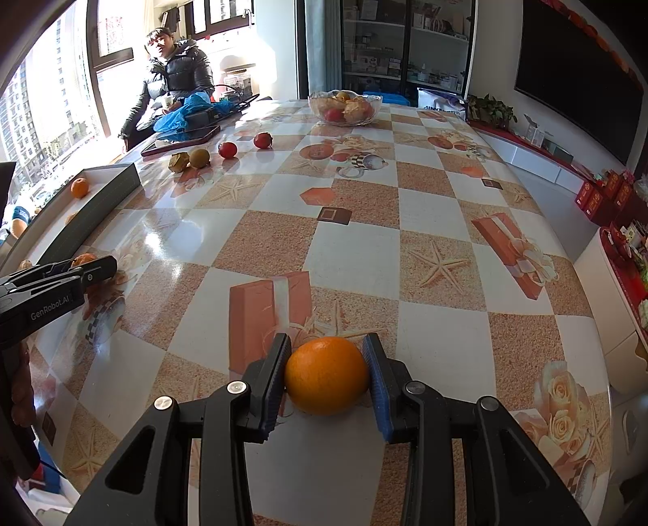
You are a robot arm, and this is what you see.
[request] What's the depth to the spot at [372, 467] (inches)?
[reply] 3.4 in
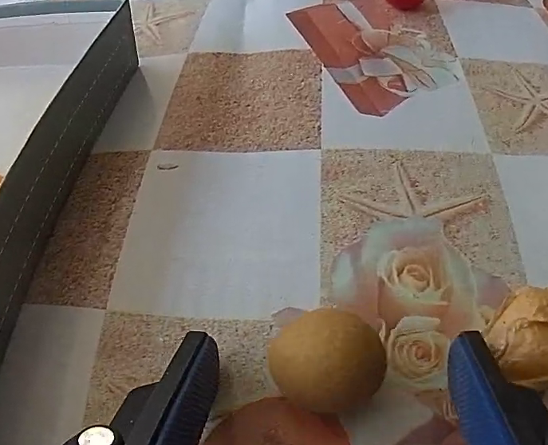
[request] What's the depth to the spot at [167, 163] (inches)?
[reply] 6.8 in
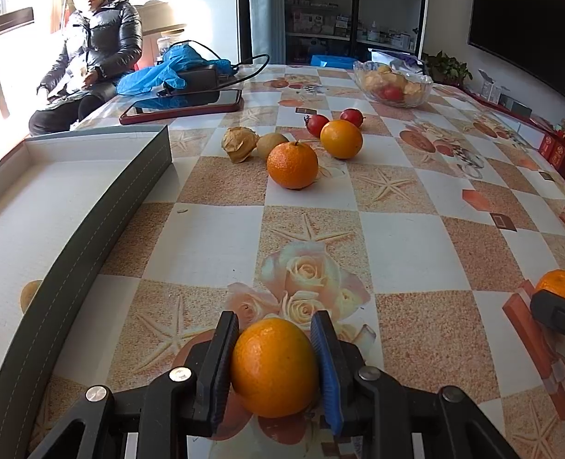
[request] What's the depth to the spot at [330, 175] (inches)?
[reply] 8.5 in
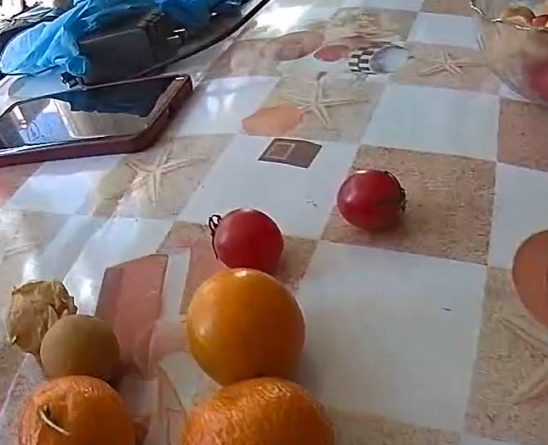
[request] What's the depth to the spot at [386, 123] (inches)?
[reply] 9.6 in
